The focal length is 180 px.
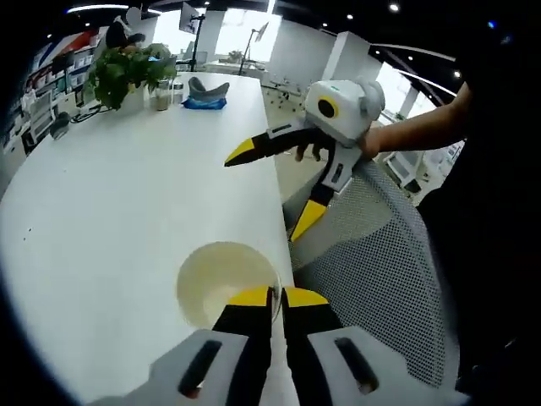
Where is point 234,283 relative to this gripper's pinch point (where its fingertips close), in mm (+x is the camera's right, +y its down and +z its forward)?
(-30, 16, 11)

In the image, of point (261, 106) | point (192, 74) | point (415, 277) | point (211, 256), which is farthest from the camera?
point (192, 74)

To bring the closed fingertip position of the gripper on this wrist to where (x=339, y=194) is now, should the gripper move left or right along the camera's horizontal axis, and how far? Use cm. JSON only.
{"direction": "right", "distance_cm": 7.2}

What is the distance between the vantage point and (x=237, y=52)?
281.2cm

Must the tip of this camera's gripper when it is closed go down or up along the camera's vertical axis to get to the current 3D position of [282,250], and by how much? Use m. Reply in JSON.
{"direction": "down", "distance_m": 0.025}

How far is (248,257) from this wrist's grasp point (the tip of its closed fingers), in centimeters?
2.2

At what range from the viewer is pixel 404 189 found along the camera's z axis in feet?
5.36

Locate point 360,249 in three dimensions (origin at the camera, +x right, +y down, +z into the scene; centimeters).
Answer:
(12.1, 6.5, 22.6)

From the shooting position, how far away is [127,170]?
29.0 cm

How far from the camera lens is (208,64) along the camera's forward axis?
94.51 inches

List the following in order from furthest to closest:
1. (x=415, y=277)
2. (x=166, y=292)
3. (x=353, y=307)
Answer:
(x=353, y=307) > (x=166, y=292) > (x=415, y=277)

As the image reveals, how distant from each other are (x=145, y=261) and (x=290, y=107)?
4052 mm

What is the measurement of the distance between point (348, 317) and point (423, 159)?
1927 millimetres

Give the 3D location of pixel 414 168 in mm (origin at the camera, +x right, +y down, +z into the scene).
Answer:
(1441, -349, 1405)

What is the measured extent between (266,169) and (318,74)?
16.356 feet

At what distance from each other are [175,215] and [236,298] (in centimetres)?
22.2

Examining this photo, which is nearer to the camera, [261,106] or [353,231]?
[353,231]

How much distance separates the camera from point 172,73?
47.5cm

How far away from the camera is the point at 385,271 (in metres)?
0.19

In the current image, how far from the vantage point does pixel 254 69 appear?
8.181 ft

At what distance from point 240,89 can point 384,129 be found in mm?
1036

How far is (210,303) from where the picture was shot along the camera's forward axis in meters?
0.12

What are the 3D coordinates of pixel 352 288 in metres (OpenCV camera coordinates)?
(0.109, 0.120, 0.215)

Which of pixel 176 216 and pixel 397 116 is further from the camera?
pixel 397 116

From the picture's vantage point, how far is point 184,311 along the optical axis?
99 mm

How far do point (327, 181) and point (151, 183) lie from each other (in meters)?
0.32
